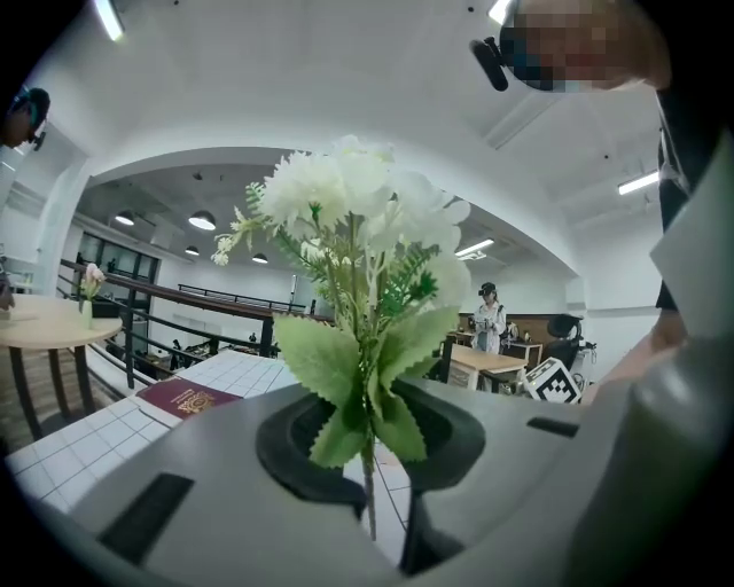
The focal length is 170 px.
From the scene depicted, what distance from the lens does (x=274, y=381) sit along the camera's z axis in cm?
56.2

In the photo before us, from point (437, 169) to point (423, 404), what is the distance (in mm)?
1826

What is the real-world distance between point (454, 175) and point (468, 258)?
3213 mm

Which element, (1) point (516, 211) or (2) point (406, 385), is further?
(1) point (516, 211)

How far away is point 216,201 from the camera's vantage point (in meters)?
2.814

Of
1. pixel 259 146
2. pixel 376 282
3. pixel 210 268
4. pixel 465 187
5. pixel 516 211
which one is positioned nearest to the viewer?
pixel 376 282

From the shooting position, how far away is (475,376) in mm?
1106

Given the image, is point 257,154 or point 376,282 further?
point 257,154

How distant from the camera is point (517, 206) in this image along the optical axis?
1590 mm

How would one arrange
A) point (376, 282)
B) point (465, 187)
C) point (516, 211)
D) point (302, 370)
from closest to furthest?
point (302, 370) → point (376, 282) → point (465, 187) → point (516, 211)

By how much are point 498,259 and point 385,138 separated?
171.20 inches

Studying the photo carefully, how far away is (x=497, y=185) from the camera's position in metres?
1.536

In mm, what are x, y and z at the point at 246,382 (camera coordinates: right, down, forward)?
(-417, 316, 493)

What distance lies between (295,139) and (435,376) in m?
2.106

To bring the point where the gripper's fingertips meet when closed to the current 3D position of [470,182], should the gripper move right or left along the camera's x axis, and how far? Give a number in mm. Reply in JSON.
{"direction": "right", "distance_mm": 1043}

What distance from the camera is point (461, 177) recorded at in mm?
1387

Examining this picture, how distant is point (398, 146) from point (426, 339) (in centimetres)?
178.3

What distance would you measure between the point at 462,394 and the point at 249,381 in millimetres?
686

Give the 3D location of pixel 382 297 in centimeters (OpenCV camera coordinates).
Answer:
(1.0, 0.3, 10.3)

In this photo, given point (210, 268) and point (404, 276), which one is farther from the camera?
point (210, 268)

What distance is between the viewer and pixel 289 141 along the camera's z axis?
3.268ft

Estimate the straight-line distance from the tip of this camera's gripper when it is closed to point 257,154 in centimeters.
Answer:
165.2

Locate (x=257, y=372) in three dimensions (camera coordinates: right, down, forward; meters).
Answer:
(-0.437, 0.324, 0.597)

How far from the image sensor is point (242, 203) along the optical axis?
9.994 ft

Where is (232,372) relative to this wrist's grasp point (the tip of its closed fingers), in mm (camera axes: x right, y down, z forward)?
(-519, 254, 422)

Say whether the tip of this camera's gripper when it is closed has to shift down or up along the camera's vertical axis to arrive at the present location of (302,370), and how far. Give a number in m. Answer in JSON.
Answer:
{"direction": "up", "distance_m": 0.019}

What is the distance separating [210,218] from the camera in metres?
2.141
